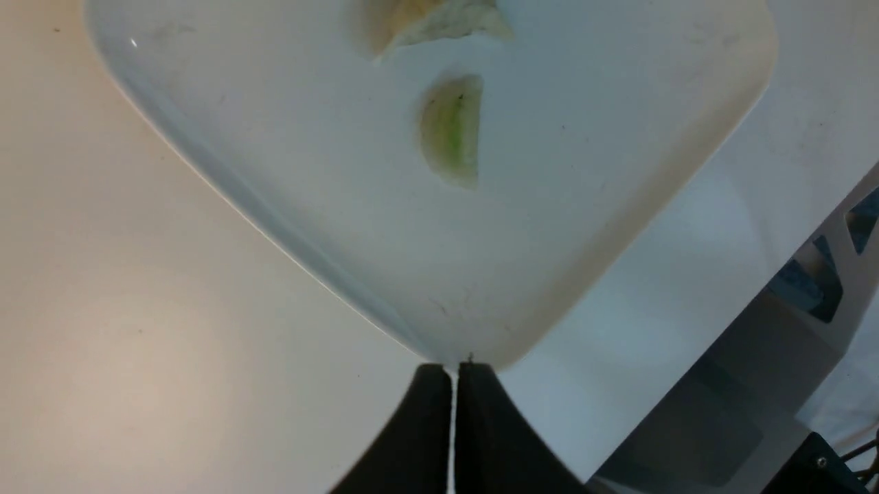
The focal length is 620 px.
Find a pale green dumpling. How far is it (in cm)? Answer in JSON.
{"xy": [450, 121], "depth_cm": 27.0}
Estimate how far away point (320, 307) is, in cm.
27.1
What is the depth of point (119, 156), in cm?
23.8
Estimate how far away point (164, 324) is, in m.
0.252
